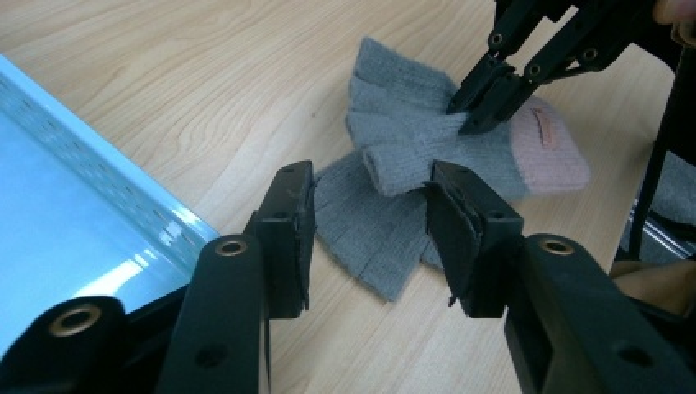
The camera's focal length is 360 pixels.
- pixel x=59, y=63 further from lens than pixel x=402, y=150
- yes
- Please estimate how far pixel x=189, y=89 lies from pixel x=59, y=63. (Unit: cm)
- about 8.7 cm
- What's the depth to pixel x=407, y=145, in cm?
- about 19.2 cm
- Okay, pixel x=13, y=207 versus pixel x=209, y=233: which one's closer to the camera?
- pixel x=209, y=233
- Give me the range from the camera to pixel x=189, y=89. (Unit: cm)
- about 25.2 cm
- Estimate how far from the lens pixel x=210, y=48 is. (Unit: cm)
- about 27.3 cm
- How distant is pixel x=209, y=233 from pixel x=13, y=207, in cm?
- about 14.9 cm
